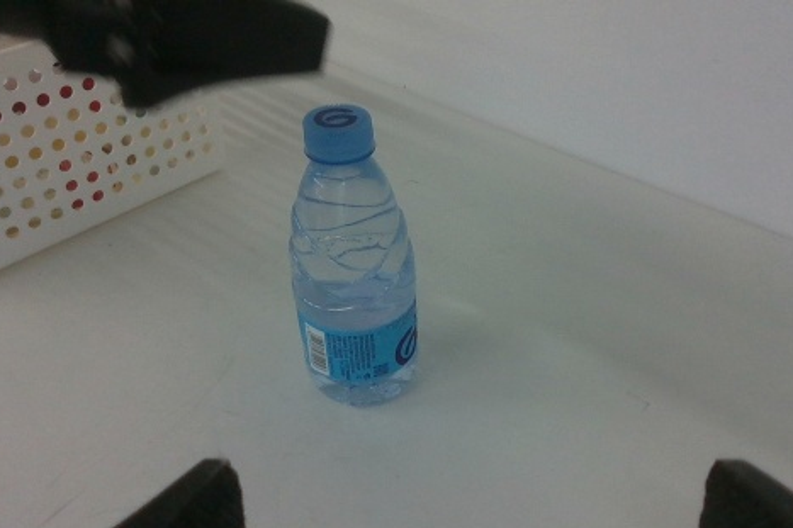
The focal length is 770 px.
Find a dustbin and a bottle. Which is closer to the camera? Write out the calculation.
Dustbin: at (44, 162), depth ≈ 51.4 cm
Bottle: at (354, 279), depth ≈ 37.7 cm
Depths: 37.7 < 51.4
Closer to the camera: bottle
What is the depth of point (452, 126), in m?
0.703
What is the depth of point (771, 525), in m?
0.095
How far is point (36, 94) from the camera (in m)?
0.488
